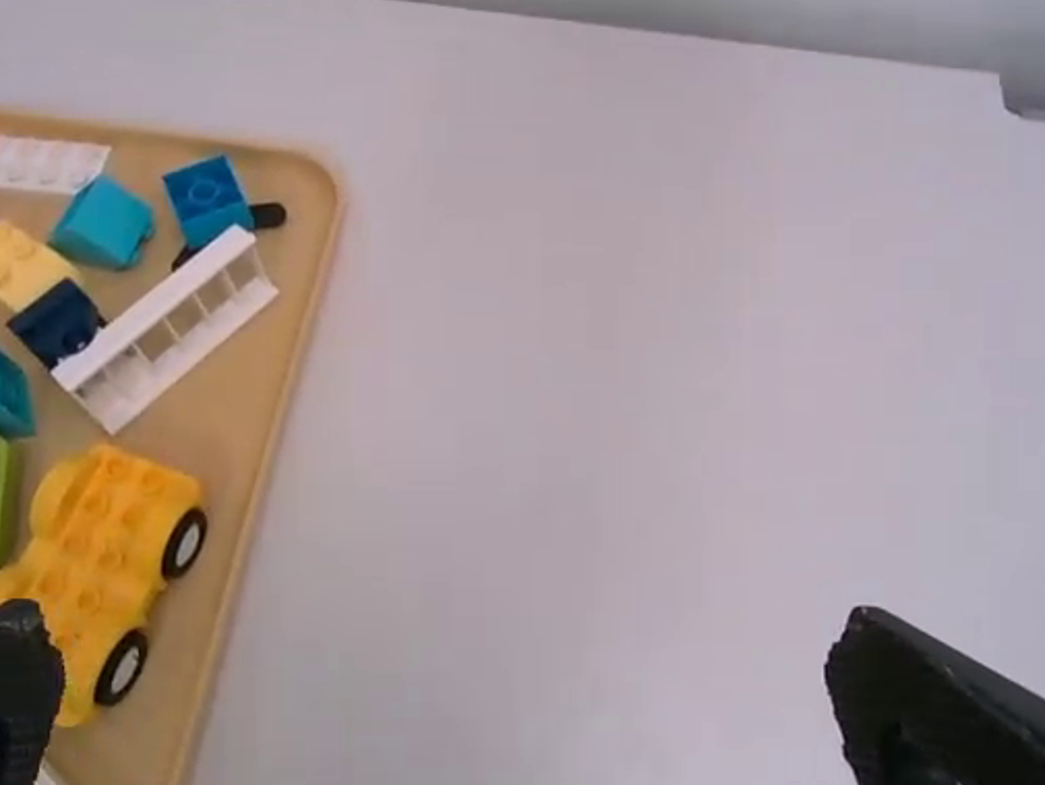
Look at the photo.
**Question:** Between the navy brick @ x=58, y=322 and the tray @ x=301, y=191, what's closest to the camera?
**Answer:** navy brick

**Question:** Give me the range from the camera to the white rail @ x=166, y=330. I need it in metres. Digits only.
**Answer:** 0.340

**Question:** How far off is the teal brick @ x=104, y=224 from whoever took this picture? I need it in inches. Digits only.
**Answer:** 14.4

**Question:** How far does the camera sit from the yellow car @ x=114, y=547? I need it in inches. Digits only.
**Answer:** 11.9

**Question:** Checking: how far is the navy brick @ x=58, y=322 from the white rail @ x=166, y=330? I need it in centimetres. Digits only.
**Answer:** 4.3

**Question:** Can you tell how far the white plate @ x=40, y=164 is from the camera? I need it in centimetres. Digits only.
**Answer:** 40.1

